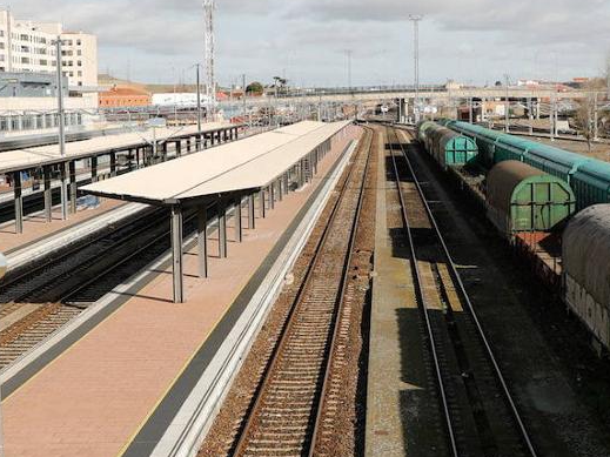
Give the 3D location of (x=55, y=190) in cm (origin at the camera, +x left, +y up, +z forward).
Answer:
(1549, 233, 5710)

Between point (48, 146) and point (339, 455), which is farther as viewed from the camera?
point (48, 146)

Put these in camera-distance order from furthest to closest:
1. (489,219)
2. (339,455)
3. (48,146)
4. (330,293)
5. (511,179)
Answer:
(48,146), (489,219), (511,179), (330,293), (339,455)

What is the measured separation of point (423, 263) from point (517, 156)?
633 inches

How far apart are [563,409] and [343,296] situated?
11307mm

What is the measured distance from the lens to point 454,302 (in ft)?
94.5

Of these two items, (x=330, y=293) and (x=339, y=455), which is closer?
(x=339, y=455)

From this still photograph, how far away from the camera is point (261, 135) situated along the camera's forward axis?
66.8m

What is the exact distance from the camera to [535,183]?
33.3m

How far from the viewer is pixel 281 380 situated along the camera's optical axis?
20.9 m

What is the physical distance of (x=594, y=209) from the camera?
23243mm

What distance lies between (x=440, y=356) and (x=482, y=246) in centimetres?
1795

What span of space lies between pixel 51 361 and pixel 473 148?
48.5 m

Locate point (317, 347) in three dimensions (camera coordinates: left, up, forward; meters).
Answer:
(-0.30, -2.99, 23.63)

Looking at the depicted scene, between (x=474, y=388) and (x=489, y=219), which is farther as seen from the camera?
(x=489, y=219)

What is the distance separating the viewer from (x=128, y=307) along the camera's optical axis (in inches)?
1051

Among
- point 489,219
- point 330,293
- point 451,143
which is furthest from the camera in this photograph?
point 451,143

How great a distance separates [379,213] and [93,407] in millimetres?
36124

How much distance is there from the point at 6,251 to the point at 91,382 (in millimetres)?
18533

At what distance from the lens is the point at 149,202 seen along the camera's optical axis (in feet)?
83.3

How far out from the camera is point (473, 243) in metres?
40.7

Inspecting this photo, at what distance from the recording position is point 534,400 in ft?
64.1

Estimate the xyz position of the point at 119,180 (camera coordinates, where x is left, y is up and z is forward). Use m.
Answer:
(6.43, 1.66, 31.96)
